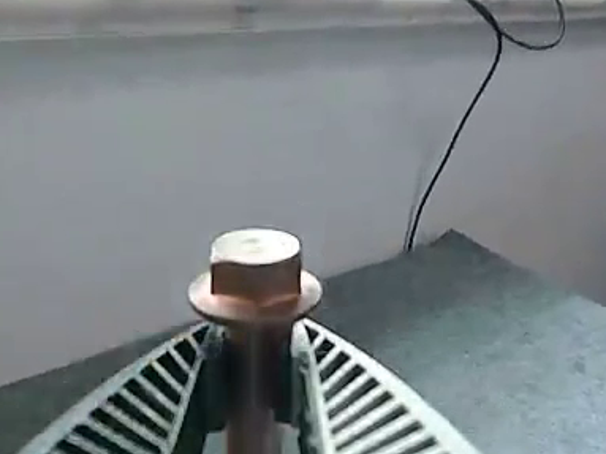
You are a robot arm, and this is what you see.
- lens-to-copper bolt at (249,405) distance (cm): 11.4
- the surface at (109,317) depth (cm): 52.6
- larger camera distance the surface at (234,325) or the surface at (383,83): surface at (383,83)
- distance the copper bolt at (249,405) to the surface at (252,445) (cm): 0.8
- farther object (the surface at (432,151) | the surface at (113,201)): surface at (432,151)
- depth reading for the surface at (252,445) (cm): 11.8
